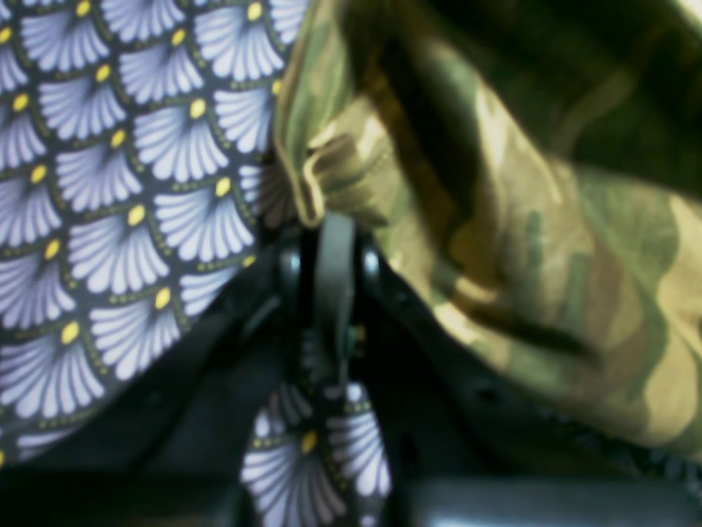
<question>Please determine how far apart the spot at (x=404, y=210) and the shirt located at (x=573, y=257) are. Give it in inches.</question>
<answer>1.9</answer>
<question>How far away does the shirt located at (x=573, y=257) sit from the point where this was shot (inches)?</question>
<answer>4.6</answer>
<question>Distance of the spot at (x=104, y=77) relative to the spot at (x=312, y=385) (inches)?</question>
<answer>4.8</answer>
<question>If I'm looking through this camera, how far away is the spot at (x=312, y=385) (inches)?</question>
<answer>4.5</answer>
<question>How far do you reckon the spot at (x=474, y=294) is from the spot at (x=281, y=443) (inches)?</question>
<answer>2.8</answer>
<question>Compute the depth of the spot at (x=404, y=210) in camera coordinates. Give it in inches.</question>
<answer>4.7</answer>
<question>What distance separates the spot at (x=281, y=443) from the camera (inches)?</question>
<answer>4.4</answer>
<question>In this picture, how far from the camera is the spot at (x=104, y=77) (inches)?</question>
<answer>5.0</answer>
